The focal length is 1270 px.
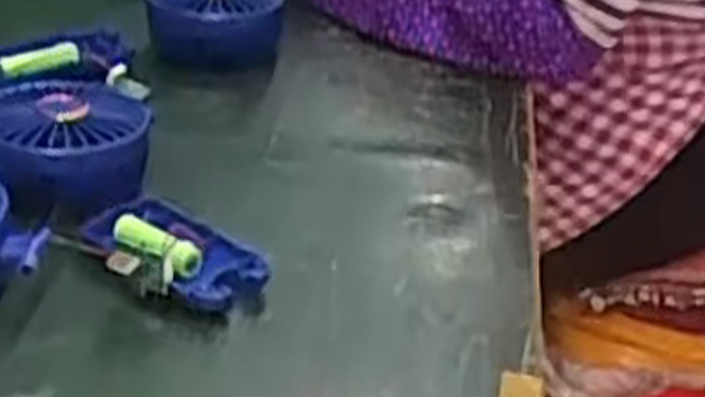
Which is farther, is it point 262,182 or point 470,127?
point 470,127

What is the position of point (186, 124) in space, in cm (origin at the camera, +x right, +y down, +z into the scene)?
(-9.2, -4.1, 71.0)

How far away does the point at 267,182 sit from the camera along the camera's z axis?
0.674 metres

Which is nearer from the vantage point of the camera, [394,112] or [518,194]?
[518,194]

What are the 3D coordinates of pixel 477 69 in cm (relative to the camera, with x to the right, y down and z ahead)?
(8.0, -8.3, 81.2)

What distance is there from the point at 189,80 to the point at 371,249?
19.2 cm

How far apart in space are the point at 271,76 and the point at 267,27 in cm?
3.2

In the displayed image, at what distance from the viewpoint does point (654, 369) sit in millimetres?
1007

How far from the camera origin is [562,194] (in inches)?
36.82

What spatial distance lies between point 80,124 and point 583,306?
515mm

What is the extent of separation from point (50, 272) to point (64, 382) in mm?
64

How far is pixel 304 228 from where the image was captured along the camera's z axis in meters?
0.633

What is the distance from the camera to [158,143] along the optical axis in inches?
27.00

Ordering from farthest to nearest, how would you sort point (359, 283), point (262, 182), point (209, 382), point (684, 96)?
point (684, 96) → point (262, 182) → point (359, 283) → point (209, 382)

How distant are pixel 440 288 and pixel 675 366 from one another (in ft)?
1.544

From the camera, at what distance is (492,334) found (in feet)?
1.886

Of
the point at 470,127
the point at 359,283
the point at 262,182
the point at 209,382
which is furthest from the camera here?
the point at 470,127

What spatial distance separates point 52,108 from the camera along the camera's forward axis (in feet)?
2.090

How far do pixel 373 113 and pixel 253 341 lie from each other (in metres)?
0.225

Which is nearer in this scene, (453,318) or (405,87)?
(453,318)

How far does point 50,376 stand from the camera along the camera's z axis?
53.2cm

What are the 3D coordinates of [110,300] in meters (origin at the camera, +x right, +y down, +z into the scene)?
(-0.108, 0.045, 0.577)

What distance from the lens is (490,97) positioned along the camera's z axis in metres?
0.798
